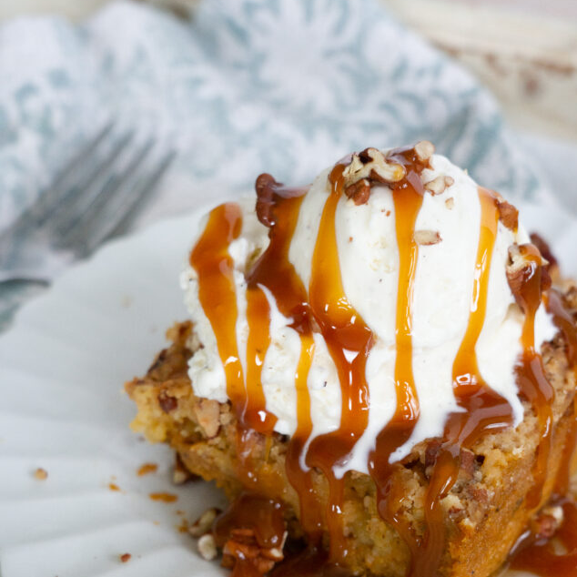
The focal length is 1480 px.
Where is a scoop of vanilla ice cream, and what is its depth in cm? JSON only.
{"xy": [379, 310], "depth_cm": 25.0}
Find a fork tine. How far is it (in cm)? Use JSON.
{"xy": [117, 200], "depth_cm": 34.9}
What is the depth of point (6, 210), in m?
0.341
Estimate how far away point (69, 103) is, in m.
0.362
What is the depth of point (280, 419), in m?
0.261
